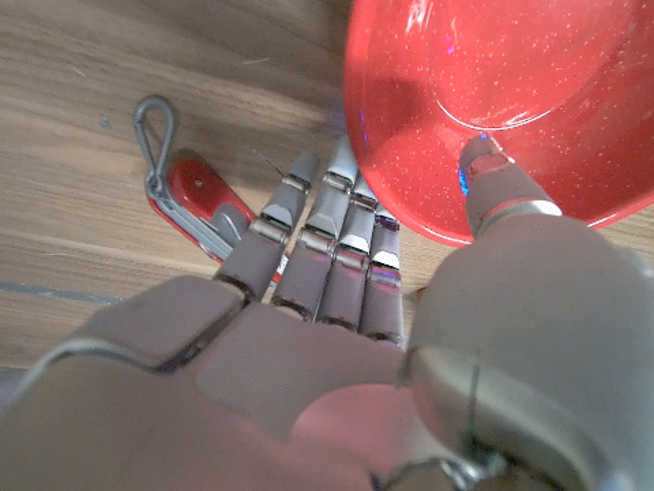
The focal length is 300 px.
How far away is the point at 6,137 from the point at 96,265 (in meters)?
0.117

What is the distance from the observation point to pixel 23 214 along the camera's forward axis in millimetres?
247

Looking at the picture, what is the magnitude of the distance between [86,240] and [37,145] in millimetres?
83

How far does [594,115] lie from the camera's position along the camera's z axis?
5.82 inches

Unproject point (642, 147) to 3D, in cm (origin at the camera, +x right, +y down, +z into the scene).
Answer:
(15.2, -4.3, 13.4)

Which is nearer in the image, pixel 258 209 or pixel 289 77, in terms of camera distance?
pixel 289 77

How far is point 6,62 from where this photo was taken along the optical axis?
6.60 inches

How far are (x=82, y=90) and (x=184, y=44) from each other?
65mm

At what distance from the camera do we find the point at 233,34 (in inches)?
5.84

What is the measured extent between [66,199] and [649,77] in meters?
0.351

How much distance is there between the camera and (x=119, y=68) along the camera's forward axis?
16.4 cm

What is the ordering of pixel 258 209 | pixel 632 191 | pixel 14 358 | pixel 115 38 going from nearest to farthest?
1. pixel 632 191
2. pixel 115 38
3. pixel 258 209
4. pixel 14 358

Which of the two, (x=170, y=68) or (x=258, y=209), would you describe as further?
(x=258, y=209)

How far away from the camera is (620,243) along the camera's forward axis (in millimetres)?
225

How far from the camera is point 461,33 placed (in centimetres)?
13.8

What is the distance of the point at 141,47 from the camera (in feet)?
0.513

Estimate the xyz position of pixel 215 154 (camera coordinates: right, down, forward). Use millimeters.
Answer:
(-67, -51, 196)

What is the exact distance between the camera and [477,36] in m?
0.138

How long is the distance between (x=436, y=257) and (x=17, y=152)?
29.3 cm

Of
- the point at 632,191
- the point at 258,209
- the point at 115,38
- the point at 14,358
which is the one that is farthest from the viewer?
the point at 14,358

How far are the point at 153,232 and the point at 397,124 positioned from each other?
20.4 cm

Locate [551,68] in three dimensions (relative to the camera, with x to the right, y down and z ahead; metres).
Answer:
(0.112, -0.081, 0.143)

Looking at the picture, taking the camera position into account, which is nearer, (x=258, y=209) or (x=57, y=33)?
(x=57, y=33)
